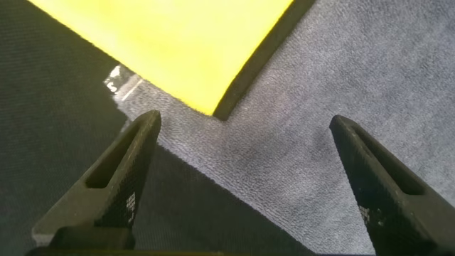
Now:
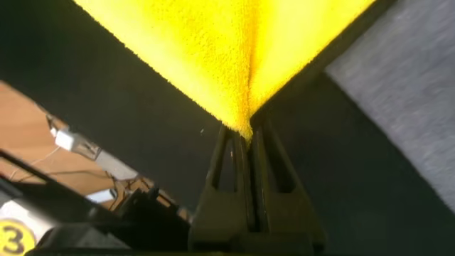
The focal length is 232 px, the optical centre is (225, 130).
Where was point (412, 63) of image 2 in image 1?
[271, 148]
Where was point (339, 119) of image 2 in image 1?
[217, 207]
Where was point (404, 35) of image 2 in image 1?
[257, 123]
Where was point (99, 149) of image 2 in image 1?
out of view
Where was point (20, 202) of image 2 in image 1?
out of view
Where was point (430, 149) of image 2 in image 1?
[308, 223]
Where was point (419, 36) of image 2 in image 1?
[271, 123]
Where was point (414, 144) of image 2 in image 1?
[293, 220]
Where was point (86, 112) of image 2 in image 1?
out of view
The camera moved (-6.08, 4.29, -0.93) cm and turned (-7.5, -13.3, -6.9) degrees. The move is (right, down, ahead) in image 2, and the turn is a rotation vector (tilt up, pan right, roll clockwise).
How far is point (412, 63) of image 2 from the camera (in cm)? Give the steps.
In image 1: (271, 148)
Lens distortion: small
Without the rotation = (271, 148) rotated by (7.5, 13.3, 6.9) degrees = (330, 127)
Parallax in x = 330 - 412 = -82 px
Pixels from centre = 330 - 225 = 105 px
Depth = (focal length * move right - pixels from centre * move ahead) / parallax = (232 * (-6.08) - 105 * (-0.93)) / (-82) = (-1410.56 - (-97.65)) / (-82) = -1312.91 / (-82) = 16.0 cm
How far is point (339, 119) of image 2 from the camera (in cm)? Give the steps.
In image 1: (217, 207)
Lens distortion: small
Without the rotation = (217, 207) rotated by (7.5, 13.3, 6.9) degrees = (263, 177)
Parallax in x = 263 - 339 = -76 px
Pixels from centre = 263 - 225 = 38 px
Depth = (focal length * move right - pixels from centre * move ahead) / parallax = (232 * (-6.08) - 38 * (-0.93)) / (-76) = (-1410.56 - (-35.34)) / (-76) = -1375.22 / (-76) = 18.1 cm
